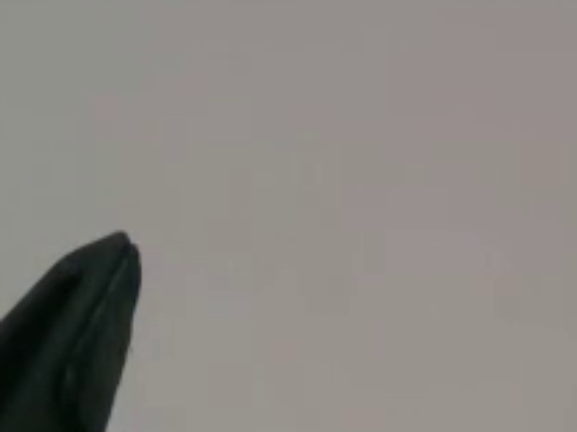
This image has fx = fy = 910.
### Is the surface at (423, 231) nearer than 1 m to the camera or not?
yes

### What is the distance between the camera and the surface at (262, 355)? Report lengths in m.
Around 0.410 m.

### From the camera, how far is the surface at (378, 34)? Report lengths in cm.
Around 61.1 cm.

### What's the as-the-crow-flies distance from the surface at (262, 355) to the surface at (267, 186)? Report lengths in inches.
approx 4.7 in

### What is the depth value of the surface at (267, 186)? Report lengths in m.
Its depth is about 0.501 m.

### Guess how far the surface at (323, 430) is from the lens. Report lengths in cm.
The camera is 37.4 cm from the surface at (323, 430).

